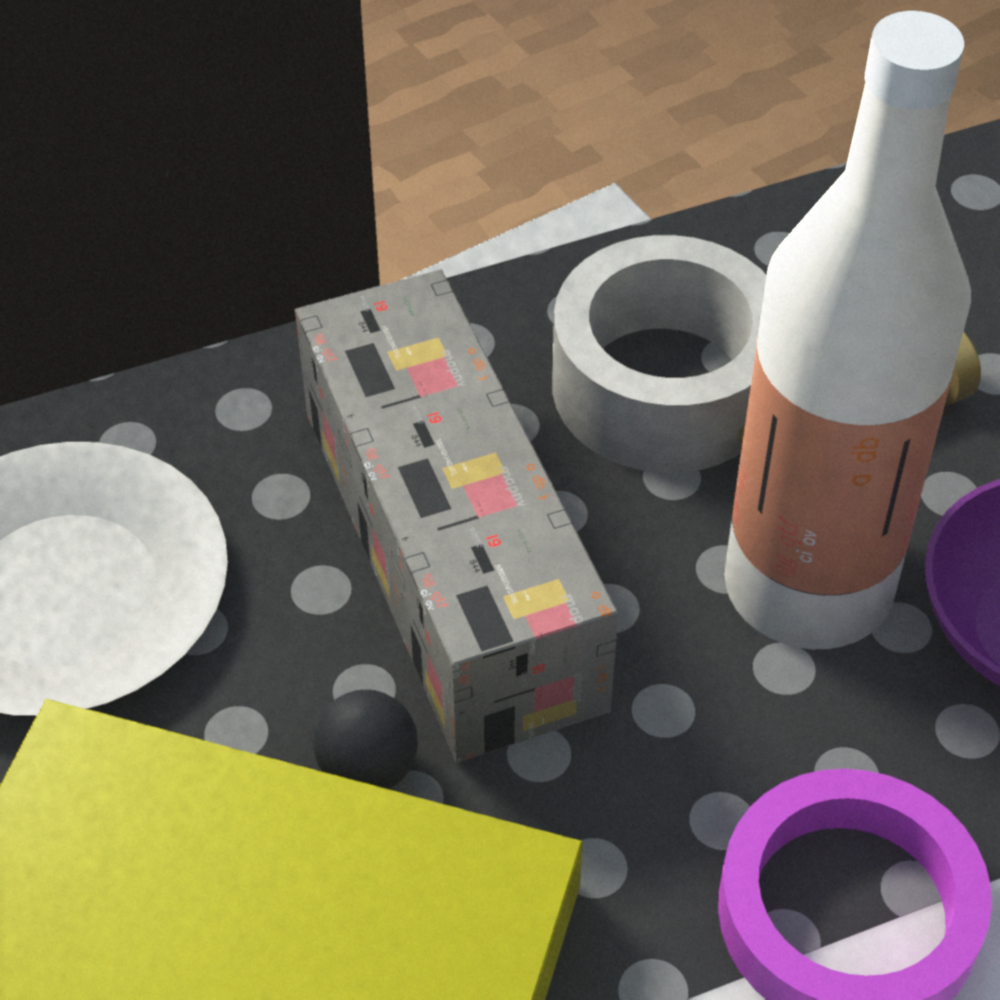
<question>Checking: how far is point (650, 209) from my camera right now? (in centimeters)</question>
<answer>230 cm</answer>
<question>The box located at (456, 516) is how far from the camera? (in centimeters)</question>
<answer>83 cm</answer>
<question>Work out which of the ball located at (366, 738) and point (70, 52) is closer to the camera.</question>
<answer>the ball located at (366, 738)</answer>
<question>If I'm looking through this camera, how far away is point (610, 370)? (in centimeters)</question>
<answer>92 cm</answer>
